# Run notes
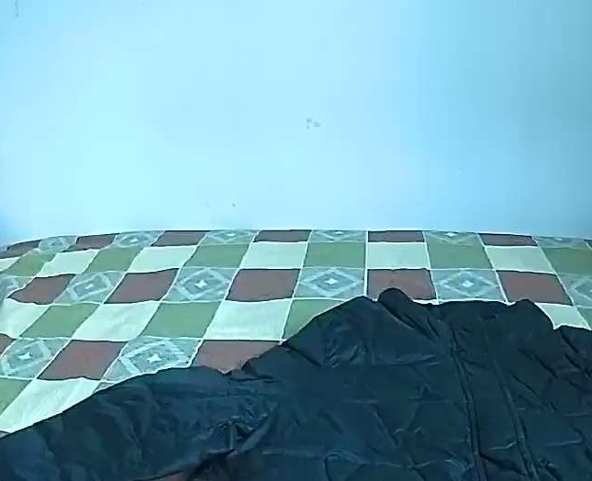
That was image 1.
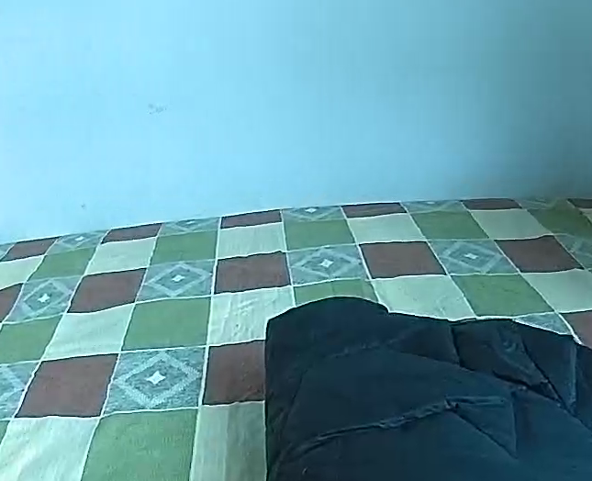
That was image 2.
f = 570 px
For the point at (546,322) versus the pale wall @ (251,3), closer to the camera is the point at (546,322).
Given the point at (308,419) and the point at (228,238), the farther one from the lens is the point at (228,238).
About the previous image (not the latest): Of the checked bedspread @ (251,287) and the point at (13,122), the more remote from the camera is the point at (13,122).
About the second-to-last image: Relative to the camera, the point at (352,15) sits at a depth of 97.1 centimetres.
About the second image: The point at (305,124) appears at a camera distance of 94.5 centimetres.
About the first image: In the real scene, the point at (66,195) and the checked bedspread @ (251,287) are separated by 57.4 centimetres, point to point.
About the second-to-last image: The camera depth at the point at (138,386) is 54.0 centimetres.
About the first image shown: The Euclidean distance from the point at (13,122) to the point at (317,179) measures 69.7 centimetres.
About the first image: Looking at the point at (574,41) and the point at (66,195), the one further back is the point at (66,195).
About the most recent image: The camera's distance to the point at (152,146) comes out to 95.0 centimetres.
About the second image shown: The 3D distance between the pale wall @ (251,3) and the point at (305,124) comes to 23.0 centimetres.
